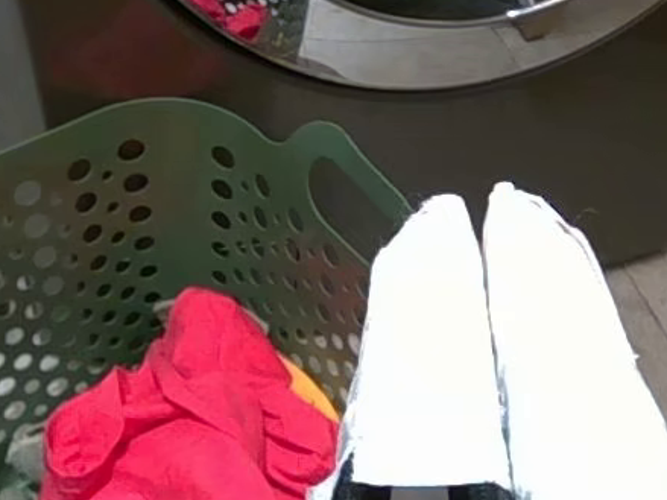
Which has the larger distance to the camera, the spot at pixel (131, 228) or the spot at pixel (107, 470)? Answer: spot at pixel (131, 228)
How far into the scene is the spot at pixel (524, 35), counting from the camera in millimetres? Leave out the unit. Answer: 711
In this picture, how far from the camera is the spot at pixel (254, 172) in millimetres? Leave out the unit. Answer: 693
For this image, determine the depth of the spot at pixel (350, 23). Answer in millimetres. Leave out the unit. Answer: 668
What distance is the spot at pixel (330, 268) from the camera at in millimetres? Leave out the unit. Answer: 663
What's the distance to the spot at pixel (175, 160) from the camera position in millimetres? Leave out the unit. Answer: 718
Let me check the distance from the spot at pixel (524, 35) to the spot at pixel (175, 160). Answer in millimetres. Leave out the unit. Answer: 265
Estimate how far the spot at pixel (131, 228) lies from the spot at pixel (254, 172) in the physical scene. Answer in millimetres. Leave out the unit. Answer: 114
